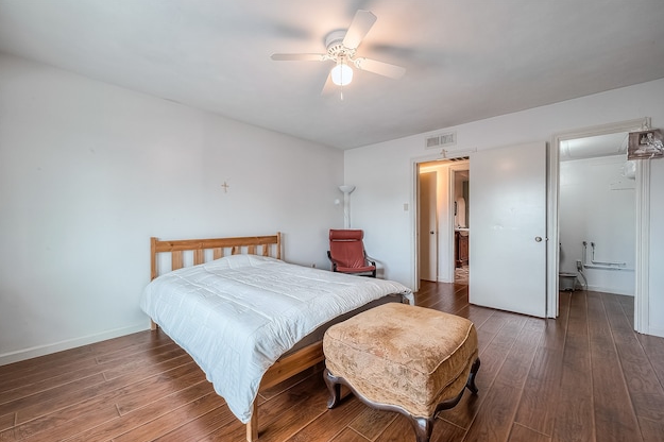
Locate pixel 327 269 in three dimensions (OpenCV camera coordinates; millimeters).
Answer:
(-78, 874, 4798)

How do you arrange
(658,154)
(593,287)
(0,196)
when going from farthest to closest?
(593,287) → (658,154) → (0,196)

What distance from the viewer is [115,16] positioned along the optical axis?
69.3 inches

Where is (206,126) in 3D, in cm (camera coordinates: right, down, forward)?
(-155, -116, 330)

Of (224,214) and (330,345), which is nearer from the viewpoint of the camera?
(330,345)

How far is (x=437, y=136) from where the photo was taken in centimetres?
402

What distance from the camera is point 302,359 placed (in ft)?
5.41

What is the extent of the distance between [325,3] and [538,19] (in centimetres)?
143

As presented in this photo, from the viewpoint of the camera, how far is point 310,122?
3.70 meters

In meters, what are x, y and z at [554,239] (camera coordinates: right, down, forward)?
(2.63, 0.22, 3.14)

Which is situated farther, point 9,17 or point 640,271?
point 640,271

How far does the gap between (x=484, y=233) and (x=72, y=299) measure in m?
4.65

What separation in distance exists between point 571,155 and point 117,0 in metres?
5.90

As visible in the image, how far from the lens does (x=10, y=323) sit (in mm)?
2180

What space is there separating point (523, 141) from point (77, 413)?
15.8 feet

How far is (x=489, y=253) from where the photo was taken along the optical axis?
141 inches

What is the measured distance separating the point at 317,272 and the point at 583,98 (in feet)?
11.6

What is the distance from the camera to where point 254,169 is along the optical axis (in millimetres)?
3804

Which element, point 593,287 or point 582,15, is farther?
point 593,287

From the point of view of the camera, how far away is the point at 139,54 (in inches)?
85.7

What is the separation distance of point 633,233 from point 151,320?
264 inches

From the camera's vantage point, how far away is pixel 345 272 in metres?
4.01

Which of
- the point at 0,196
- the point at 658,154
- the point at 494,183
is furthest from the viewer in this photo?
the point at 494,183
